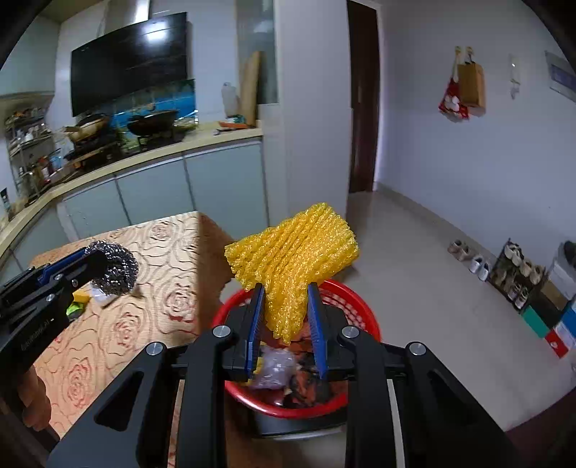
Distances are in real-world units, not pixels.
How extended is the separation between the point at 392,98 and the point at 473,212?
126.4cm

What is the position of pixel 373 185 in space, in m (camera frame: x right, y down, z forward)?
(0.958, -0.555, 2.262)

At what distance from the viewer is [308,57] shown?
0.62m

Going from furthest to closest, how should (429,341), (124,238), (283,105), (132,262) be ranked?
(429,341)
(283,105)
(124,238)
(132,262)

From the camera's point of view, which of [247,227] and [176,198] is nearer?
[176,198]

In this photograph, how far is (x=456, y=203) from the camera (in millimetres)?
1390

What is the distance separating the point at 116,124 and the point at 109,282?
1.57 meters

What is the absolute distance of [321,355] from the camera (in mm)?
72

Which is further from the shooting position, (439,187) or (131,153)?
(439,187)

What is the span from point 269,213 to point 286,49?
0.83 m

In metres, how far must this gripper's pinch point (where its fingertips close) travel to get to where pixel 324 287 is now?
0.20

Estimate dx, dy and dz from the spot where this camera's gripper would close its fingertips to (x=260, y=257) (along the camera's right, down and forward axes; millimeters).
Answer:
(-16, -24, 0)

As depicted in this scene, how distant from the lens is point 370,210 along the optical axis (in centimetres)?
188.9

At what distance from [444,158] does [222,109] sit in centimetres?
173.9

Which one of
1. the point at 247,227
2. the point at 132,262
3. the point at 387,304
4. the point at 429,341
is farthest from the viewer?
the point at 247,227

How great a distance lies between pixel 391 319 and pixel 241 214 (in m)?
0.96

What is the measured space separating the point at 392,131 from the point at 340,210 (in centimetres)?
138.1

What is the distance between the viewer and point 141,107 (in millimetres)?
1052

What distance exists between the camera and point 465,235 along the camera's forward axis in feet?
4.47

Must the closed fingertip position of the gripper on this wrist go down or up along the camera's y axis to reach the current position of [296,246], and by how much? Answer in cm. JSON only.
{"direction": "up", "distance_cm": 3.1}

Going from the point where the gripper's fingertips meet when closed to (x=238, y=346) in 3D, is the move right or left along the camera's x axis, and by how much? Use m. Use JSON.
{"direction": "left", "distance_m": 0.018}

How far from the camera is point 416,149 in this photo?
1.62 meters

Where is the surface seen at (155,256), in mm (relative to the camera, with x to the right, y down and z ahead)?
(-244, 38, 363)

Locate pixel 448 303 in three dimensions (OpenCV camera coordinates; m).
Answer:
(0.934, 0.386, 0.980)

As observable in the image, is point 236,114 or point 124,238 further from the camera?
point 236,114

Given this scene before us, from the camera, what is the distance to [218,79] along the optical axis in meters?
1.17

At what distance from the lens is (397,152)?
6.048ft
